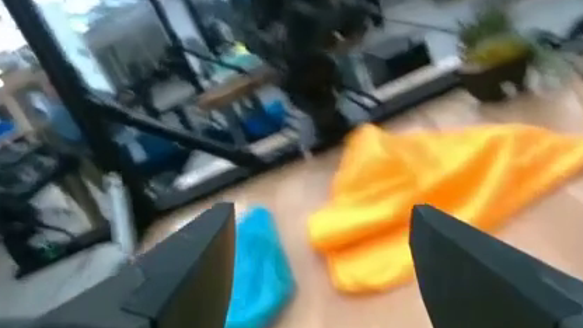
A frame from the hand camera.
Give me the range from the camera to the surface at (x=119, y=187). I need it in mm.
689 mm, roughly.
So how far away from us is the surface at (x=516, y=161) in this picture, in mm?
The camera is 440 mm from the surface at (x=516, y=161).
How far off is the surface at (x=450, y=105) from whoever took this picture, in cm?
It's roughly 68 cm from the lens.
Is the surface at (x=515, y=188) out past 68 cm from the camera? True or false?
false
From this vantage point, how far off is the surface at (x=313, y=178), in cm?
Its depth is about 66 cm.
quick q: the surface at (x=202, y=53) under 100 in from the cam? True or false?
true
